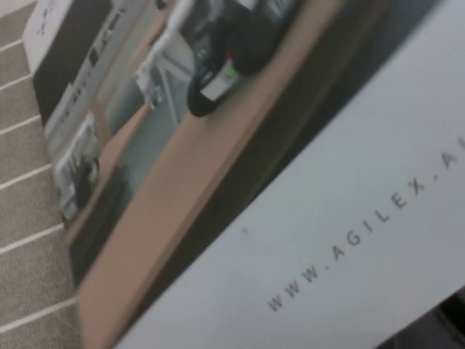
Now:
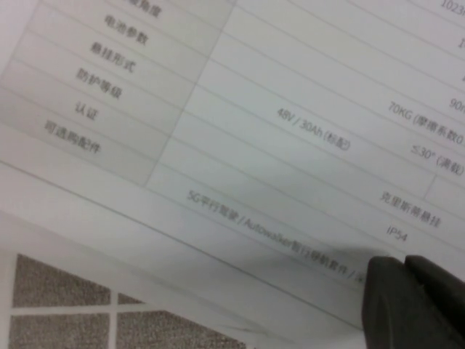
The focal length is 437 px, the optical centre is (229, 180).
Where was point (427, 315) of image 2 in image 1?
on the gripper
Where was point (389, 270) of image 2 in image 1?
on the gripper
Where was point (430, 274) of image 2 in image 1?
on the gripper
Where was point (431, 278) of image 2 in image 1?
on the gripper
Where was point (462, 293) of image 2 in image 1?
on the gripper
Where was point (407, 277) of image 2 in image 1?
on the gripper
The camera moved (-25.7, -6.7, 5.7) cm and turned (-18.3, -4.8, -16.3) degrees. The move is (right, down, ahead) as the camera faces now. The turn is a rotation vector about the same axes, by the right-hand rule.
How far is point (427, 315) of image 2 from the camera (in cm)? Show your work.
In image 1: it moves with the camera, so can't triangulate
Depth by eye ≈ 8.2 cm
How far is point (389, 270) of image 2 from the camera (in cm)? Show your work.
In image 1: it moves with the camera, so can't triangulate
Depth by eye ≈ 10.1 cm
